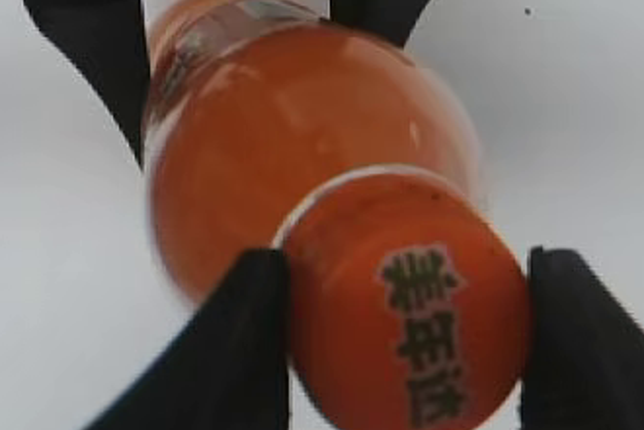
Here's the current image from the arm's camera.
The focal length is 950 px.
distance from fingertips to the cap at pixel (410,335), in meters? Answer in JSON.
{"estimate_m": 0.013}
